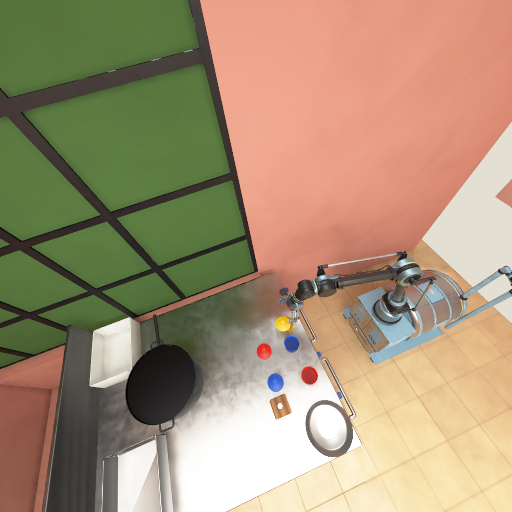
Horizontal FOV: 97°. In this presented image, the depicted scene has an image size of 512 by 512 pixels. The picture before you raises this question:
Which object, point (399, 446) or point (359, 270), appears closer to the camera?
point (399, 446)

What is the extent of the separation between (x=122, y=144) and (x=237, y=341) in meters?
1.26

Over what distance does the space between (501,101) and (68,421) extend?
301.0cm

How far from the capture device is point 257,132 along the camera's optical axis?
3.207 feet

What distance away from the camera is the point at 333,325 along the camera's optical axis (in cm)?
234.1

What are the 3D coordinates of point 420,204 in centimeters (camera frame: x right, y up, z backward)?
(141.1, 44.2, -194.5)

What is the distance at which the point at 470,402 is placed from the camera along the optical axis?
1866mm

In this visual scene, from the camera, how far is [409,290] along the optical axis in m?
1.76

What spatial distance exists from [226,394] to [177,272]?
2.693ft

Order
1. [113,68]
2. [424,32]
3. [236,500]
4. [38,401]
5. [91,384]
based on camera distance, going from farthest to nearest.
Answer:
1. [38,401]
2. [91,384]
3. [236,500]
4. [424,32]
5. [113,68]

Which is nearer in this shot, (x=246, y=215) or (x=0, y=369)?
(x=246, y=215)

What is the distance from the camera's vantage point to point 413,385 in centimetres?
197.6

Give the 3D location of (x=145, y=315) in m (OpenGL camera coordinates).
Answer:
(-0.855, -0.460, -1.755)

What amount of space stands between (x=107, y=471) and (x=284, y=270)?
5.364 ft

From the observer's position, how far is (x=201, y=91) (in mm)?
810

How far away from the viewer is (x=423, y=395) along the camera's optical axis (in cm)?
192.9

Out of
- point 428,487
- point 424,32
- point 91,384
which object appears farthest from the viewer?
point 428,487

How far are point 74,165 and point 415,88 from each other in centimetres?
152.7

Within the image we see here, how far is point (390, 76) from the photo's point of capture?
0.99 meters

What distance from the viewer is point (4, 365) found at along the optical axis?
165.8 centimetres

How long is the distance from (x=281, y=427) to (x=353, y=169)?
1.52m

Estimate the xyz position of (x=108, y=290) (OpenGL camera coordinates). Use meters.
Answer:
(-0.932, -0.218, -1.433)
